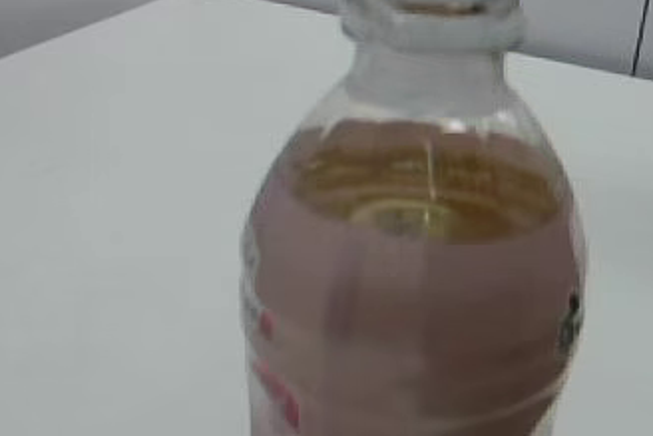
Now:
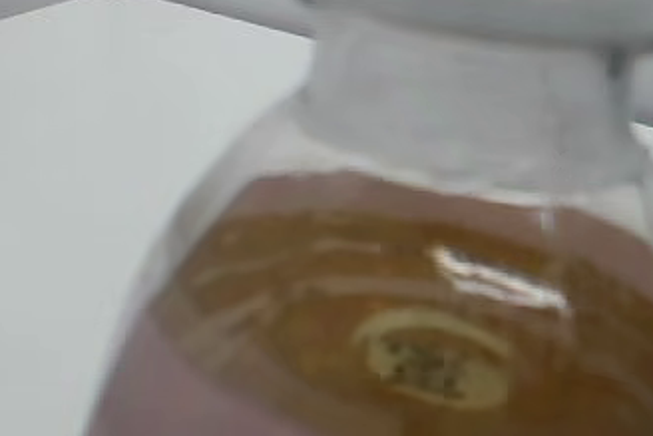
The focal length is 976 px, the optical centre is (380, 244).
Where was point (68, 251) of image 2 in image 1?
[181, 205]
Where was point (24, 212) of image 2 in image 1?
[143, 175]
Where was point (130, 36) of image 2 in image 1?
[215, 27]
